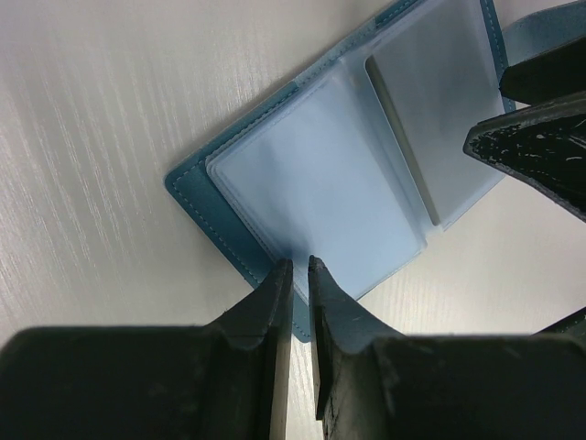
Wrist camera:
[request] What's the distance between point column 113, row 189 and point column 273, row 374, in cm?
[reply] 8.3
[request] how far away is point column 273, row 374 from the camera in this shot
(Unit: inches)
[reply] 2.8
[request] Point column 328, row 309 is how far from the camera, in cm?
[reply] 9.0
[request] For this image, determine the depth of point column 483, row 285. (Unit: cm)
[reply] 22.5
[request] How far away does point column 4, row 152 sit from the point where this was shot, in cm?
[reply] 10.2
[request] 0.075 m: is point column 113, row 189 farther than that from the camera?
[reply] yep
